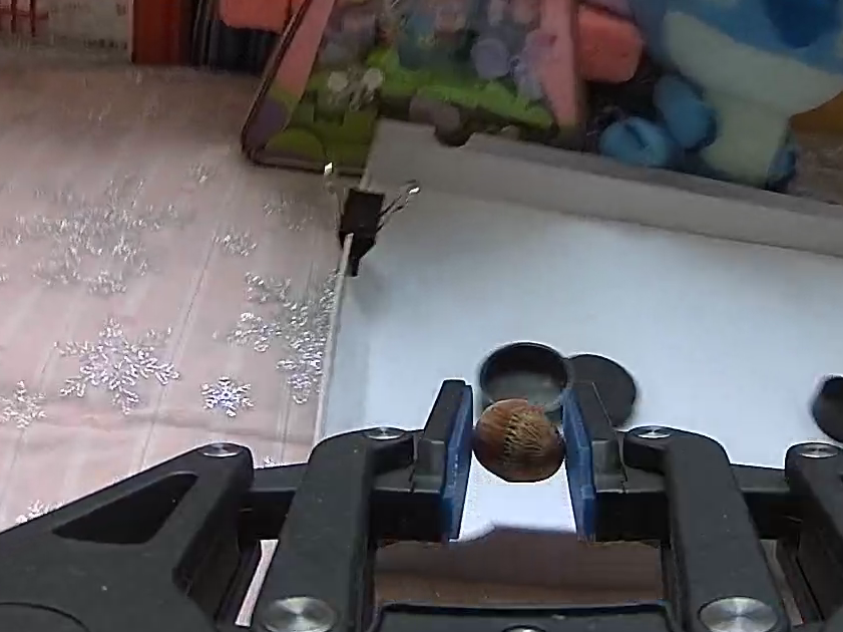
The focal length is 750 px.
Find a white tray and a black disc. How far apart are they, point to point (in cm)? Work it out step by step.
White tray: pixel (726, 295), depth ≈ 37.0 cm
Black disc: pixel (614, 372), depth ≈ 28.6 cm
Gap across the image ≈ 7.1 cm
Depth gap = 37.0 − 28.6 = 8.4 cm
Distance = √(gap across the image² + depth gap²) = √(7.1² + 8.4²) = 11.0 cm
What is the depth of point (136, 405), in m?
0.22
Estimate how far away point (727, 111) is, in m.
0.41
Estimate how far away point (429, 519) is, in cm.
9.4
